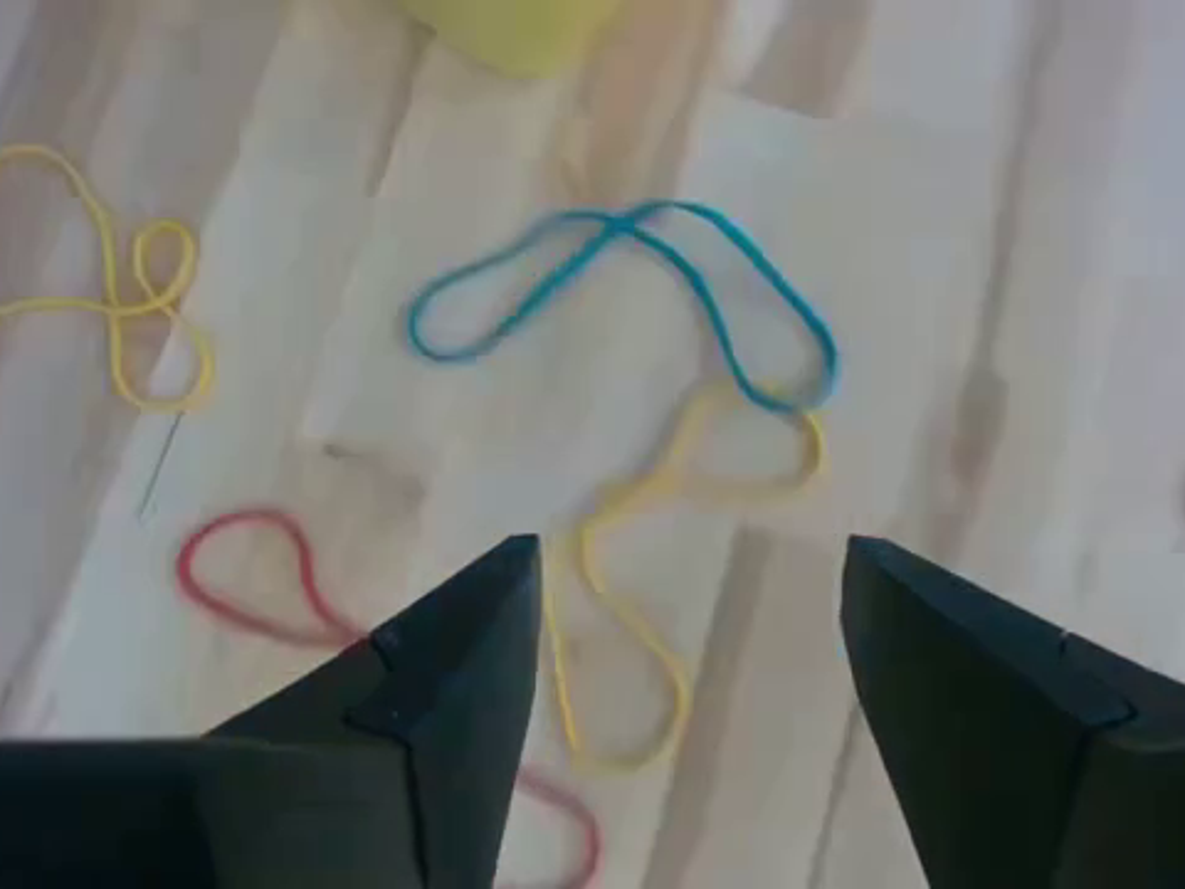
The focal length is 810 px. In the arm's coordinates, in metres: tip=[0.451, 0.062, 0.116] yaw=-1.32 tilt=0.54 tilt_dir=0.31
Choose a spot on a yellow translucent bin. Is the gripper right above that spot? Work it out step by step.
Yellow translucent bin: at (532, 40)
Going straight down, the gripper lands at: (683, 586)
Gap right in the image ≈ -0.047 m
Gap up in the image ≈ 0.169 m
Image right, in the arm's axes = (cos(yaw), sin(yaw)) = (cos(-1.32), sin(-1.32)) = (0.248, -0.969)
Image up, in the arm's axes = (-sin(yaw), cos(yaw)) = (0.969, 0.248)
Move = gap right × image right + gap up × image up = -0.047 × (0.248, -0.969) + 0.169 × (0.969, 0.248) = (0.152, 0.087) m
New position = tip + move = (0.451, 0.062) + (0.152, 0.087) = (0.603, 0.149) m
Distance to move = √(0.152² + 0.087²) = 0.175 m
Lined up (within 0.02 m)? 0.175 ≥ 0.02, so no
